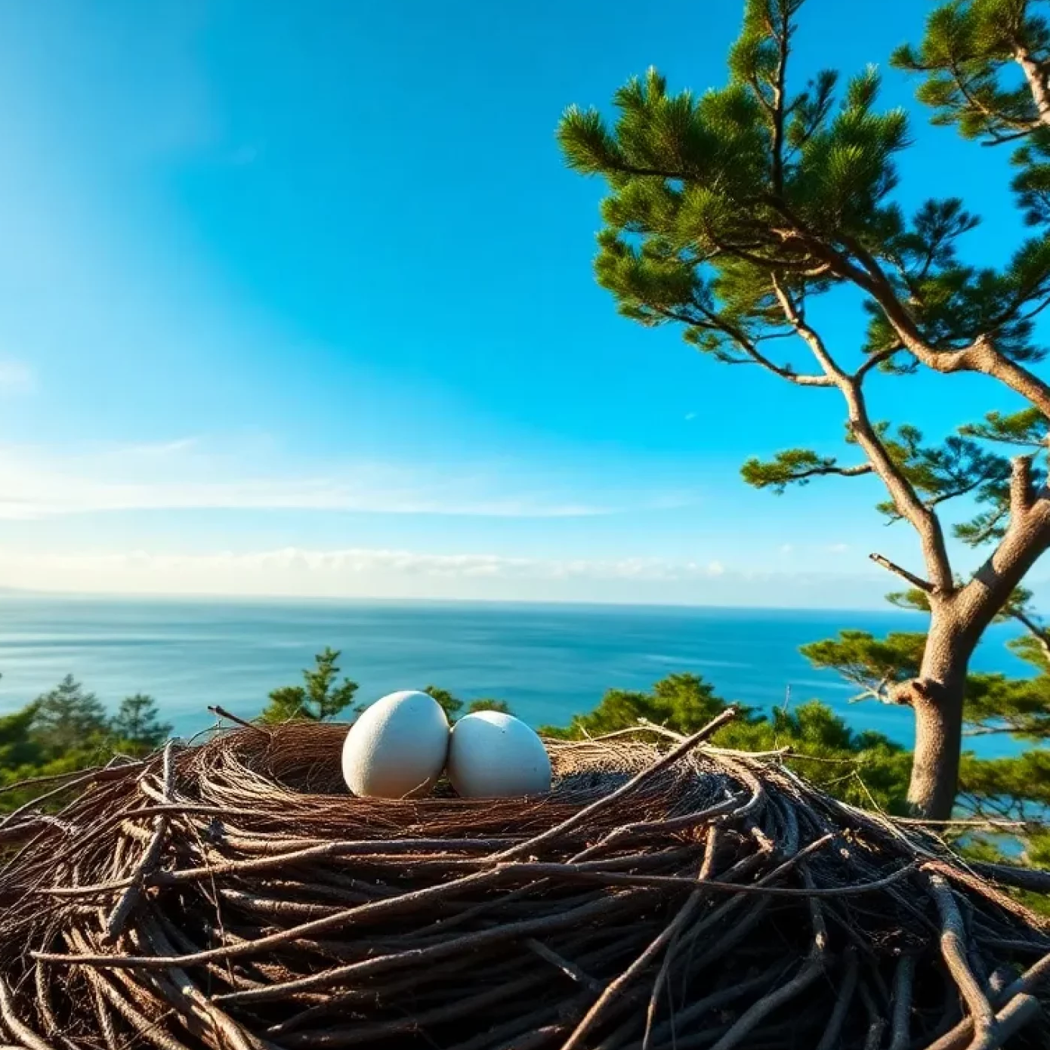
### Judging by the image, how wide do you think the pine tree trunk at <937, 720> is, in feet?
0.6 ft

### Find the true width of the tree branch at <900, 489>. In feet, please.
0.3 ft

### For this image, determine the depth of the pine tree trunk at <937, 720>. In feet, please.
9.3 ft

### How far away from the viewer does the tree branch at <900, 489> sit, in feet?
10.1 ft

